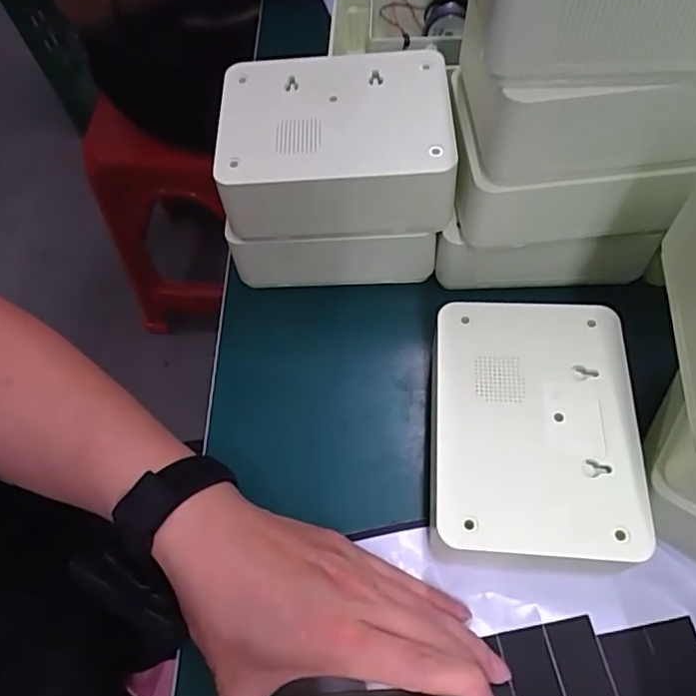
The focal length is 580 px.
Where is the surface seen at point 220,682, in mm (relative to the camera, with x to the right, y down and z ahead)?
(-60, 157, 277)

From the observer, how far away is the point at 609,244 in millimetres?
355

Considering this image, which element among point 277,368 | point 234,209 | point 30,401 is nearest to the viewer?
point 30,401

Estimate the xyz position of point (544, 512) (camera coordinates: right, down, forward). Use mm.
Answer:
(96, 80, 288)

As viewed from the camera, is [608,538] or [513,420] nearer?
[608,538]

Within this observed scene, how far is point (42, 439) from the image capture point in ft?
0.972

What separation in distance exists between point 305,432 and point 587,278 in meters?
0.214

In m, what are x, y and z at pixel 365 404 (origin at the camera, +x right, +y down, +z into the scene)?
(0.012, 0.037, 0.383)

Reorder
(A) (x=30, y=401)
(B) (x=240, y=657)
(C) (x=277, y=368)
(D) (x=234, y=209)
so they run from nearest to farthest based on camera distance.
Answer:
(B) (x=240, y=657) → (A) (x=30, y=401) → (D) (x=234, y=209) → (C) (x=277, y=368)

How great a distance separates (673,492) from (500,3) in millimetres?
236

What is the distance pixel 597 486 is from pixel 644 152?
0.168 meters

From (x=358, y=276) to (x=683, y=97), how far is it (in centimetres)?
21.6

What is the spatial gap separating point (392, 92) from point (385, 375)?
182 mm

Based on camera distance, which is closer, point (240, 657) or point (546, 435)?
point (240, 657)

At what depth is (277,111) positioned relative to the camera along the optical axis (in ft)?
1.135

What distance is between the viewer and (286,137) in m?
0.337

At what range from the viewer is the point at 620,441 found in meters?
0.299

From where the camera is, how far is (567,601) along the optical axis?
315mm

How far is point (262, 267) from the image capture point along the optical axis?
0.397m

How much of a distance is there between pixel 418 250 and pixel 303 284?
0.089 metres

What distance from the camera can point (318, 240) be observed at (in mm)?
367

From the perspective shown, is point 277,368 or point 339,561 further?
point 277,368

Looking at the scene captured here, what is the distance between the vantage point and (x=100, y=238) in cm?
135.7
